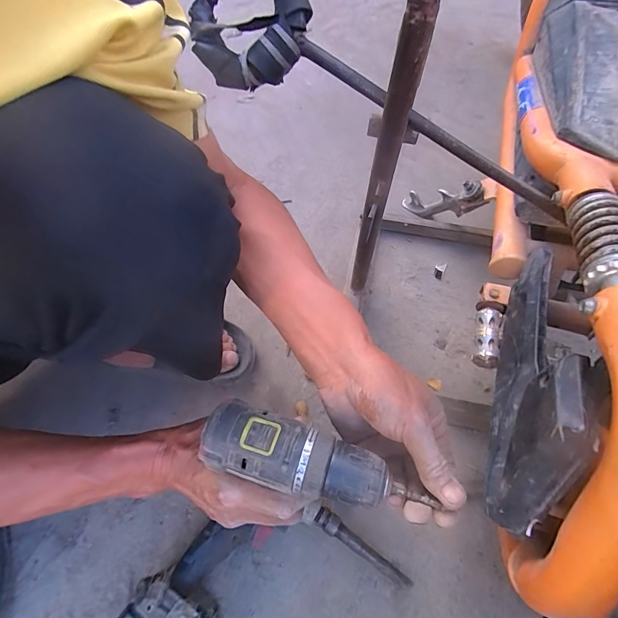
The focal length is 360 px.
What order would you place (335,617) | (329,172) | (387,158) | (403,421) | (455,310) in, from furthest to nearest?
(329,172)
(455,310)
(335,617)
(387,158)
(403,421)

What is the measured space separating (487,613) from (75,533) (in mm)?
502

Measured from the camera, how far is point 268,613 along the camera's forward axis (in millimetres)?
434

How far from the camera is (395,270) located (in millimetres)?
643

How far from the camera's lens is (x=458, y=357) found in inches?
22.42

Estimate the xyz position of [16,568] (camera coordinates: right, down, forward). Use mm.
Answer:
(-341, 302, 460)

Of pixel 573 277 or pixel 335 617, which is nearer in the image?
pixel 335 617

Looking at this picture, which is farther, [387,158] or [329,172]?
[329,172]

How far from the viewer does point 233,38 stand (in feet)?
1.095

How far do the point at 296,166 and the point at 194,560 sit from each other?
690 millimetres

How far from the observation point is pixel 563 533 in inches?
9.05

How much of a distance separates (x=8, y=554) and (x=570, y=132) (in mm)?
796

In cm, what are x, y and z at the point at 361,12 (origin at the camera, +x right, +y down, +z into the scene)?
(16.4, -90.7, 104.7)

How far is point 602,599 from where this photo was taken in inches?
8.65

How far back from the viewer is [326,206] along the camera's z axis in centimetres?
72.0

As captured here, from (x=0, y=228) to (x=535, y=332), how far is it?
1.316ft

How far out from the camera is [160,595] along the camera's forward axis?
0.387 meters

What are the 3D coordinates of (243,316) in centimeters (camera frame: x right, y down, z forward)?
(-10.6, 1.1, 61.0)

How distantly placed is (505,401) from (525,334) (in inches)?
2.78

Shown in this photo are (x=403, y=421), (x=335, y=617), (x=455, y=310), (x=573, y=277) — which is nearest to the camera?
(x=403, y=421)

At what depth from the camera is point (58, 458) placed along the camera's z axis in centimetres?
32.2

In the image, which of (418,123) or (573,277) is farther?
(573,277)

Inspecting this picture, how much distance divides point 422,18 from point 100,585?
65.5 centimetres
